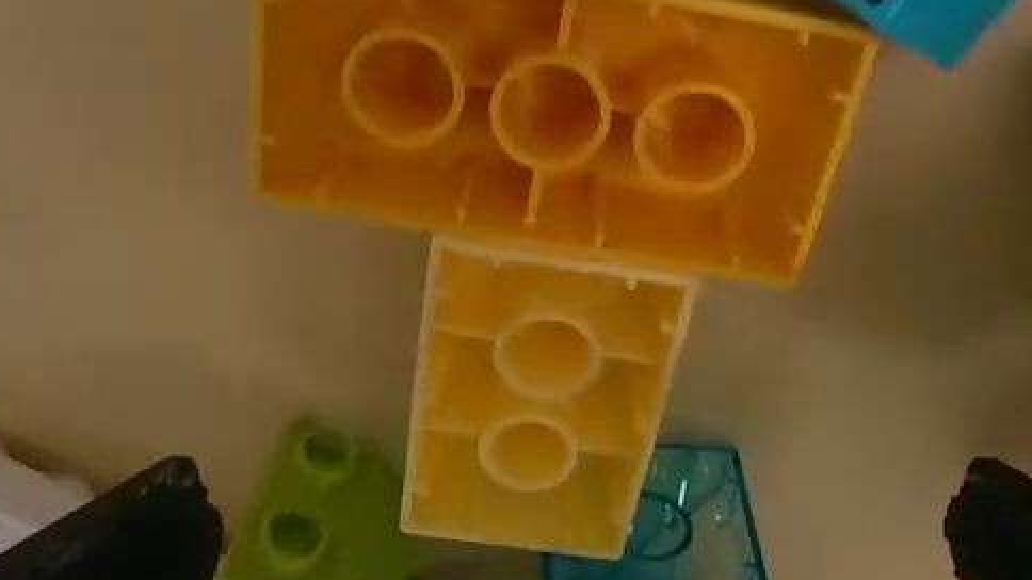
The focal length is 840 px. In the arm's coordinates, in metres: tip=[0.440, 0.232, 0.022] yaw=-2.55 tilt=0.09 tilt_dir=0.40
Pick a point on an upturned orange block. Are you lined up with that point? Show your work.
Upturned orange block: at (361, 169)
Spot straight below the gripper: (588, 406)
Error right in the picture ≈ -0.027 m
Error up in the picture ≈ 0.034 m
Picture right, in the arm's axes = (cos(yaw), sin(yaw)) = (cos(-2.55), sin(-2.55)) = (-0.830, -0.558)
Picture up, in the arm's axes = (-sin(yaw), cos(yaw)) = (0.558, -0.830)
Move = error right × picture right + error up × picture up = -0.027 × (-0.830, -0.558) + 0.034 × (0.558, -0.830) = (0.041, -0.013) m
Goal = tip + move = (0.440, 0.232) + (0.041, -0.013) = (0.481, 0.219) m
Distance to move = √(0.041² + (-0.013)²) = 0.043 m
Lined up (within 0.02 m)? 0.043 ≥ 0.02, so no
